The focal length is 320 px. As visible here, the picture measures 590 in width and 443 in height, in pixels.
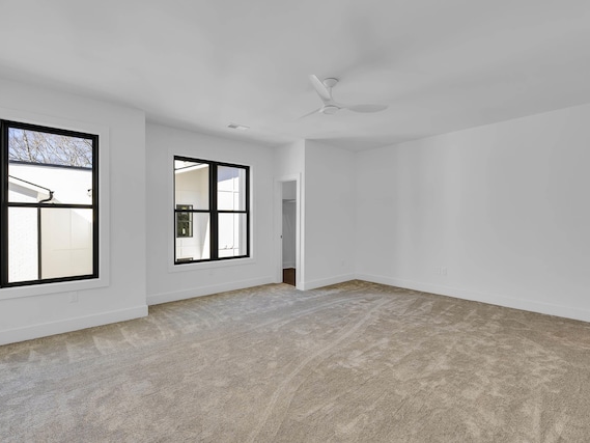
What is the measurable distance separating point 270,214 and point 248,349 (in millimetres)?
3389

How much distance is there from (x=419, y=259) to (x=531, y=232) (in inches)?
68.3

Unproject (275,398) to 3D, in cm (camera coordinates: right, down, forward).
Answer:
(-14, 130, 233)

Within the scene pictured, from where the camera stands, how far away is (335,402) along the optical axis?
229cm

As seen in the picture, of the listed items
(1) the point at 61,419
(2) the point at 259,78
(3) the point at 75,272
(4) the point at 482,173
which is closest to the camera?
(1) the point at 61,419

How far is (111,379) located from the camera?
2.64 m

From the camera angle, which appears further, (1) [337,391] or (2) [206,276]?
(2) [206,276]

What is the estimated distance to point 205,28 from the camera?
2.39 m

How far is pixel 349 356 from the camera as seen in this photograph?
3018 mm

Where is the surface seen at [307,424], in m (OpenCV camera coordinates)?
(0.08, 1.31, 2.05)

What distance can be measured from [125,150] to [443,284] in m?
5.20

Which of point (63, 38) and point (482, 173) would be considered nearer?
point (63, 38)

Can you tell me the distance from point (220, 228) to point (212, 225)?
21 cm

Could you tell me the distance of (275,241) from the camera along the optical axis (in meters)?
6.32

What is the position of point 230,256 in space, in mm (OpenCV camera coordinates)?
(-1178, 648, 5847)

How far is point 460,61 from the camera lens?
9.25ft

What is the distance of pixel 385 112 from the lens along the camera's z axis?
417cm

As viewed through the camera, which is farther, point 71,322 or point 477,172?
point 477,172

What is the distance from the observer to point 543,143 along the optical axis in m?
4.21

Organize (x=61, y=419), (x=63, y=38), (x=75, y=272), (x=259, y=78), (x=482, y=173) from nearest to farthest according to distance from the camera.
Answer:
(x=61, y=419) < (x=63, y=38) < (x=259, y=78) < (x=75, y=272) < (x=482, y=173)

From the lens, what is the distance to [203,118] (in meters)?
4.52

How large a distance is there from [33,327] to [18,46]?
278 cm

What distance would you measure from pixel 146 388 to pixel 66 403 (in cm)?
52
